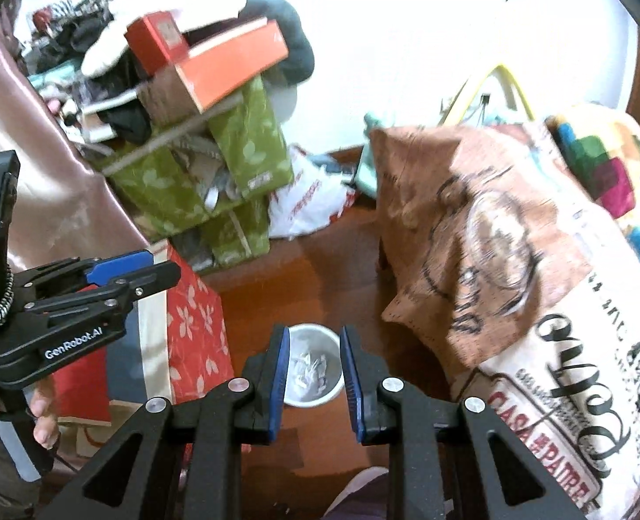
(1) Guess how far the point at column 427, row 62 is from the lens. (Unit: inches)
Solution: 32.1 in
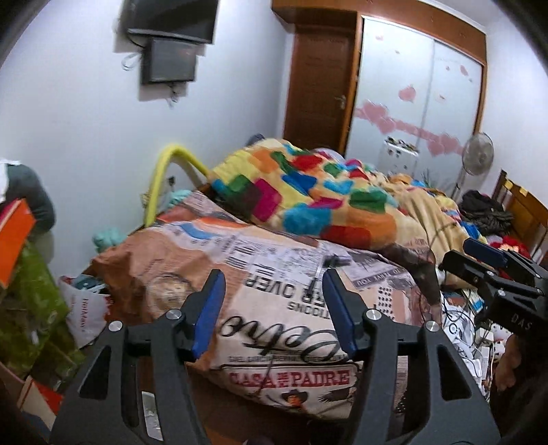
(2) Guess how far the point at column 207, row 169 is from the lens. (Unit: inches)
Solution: 62.4 in
